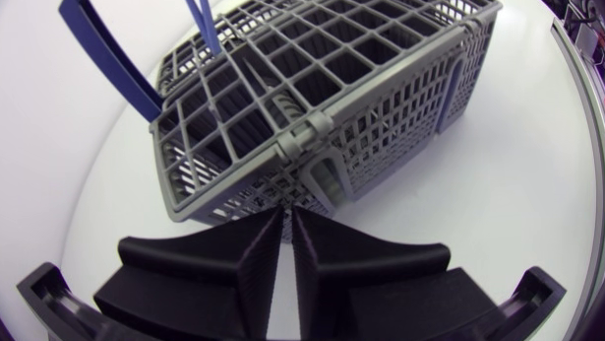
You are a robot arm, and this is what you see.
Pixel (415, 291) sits 3.7 centimeters from the camera.
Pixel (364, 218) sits 16.8 centimeters from the camera.
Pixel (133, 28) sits 34.5 centimeters from the camera.
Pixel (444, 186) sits 15.6 centimeters from the camera.
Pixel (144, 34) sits 37.9 centimeters from the camera.
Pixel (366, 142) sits 11.2 centimeters from the camera.
